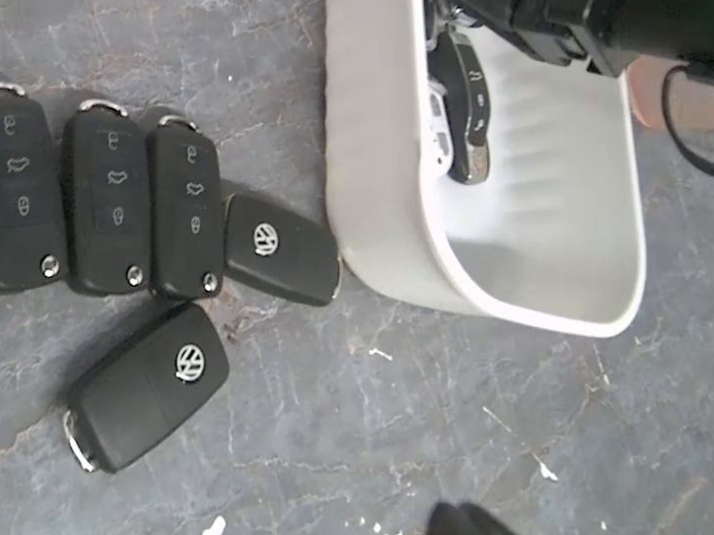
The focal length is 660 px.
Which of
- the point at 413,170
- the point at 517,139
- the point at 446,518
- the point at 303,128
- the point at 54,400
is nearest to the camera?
the point at 446,518

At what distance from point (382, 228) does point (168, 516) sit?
5.36 inches

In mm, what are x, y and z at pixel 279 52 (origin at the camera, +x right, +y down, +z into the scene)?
(-36, -97, 319)

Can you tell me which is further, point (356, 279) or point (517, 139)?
point (517, 139)

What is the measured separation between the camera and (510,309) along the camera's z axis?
306mm

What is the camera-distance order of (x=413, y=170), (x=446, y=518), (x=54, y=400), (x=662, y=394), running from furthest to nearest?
(x=662, y=394), (x=413, y=170), (x=54, y=400), (x=446, y=518)

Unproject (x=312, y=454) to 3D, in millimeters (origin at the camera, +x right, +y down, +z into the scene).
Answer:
(-23, 74, 309)

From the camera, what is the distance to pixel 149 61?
262 millimetres

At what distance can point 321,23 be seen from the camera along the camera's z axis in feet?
1.128

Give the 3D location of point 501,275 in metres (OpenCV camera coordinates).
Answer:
(0.071, 0.001, 0.417)

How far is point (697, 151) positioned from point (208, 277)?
51.3 cm

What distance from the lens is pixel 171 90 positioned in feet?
0.885

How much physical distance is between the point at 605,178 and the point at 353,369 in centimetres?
17.5

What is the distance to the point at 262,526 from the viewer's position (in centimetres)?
28.5

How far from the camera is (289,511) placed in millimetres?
296

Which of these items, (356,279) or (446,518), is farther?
(356,279)

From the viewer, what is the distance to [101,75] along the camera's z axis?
24.4 cm

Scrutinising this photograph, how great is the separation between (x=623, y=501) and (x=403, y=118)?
0.972 ft

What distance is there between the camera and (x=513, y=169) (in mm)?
438

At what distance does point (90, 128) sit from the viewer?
0.222 m

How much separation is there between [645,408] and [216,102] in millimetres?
355

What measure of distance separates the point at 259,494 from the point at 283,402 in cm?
3.5

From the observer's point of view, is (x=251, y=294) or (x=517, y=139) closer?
(x=251, y=294)
